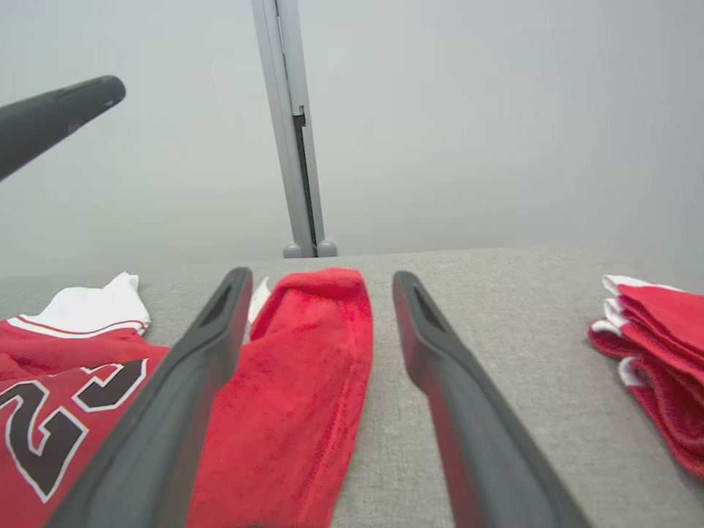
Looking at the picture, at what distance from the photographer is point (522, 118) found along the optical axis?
60.8 centimetres

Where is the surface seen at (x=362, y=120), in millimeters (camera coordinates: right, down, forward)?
(17, -249, 620)

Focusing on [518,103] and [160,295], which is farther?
[518,103]

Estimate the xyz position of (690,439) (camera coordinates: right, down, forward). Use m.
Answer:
(0.175, 0.091, 0.189)

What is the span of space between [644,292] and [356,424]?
0.702 ft

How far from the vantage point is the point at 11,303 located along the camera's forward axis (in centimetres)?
39.5

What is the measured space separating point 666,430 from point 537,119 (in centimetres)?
53.8

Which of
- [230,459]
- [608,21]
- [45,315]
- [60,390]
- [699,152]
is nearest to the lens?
[230,459]

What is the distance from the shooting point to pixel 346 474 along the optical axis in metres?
0.195

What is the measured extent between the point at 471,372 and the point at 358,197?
24.92 inches

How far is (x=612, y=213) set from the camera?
67.7cm

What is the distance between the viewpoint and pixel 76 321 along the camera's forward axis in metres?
0.337

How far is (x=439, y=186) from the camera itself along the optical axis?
0.671 metres

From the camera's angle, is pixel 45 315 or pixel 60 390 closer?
pixel 60 390

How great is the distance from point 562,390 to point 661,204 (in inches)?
24.57

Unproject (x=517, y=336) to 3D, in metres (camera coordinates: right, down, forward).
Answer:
(0.128, 0.056, 0.287)

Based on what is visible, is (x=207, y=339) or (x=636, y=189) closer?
(x=207, y=339)

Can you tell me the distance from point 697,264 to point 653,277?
20.19 inches

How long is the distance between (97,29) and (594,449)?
0.825 m

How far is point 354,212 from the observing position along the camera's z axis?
704mm

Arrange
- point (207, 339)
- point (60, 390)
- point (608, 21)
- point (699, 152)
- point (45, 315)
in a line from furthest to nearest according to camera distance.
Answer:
point (699, 152), point (608, 21), point (45, 315), point (60, 390), point (207, 339)

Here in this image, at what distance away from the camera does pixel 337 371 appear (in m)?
0.212

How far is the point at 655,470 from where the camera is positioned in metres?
0.193
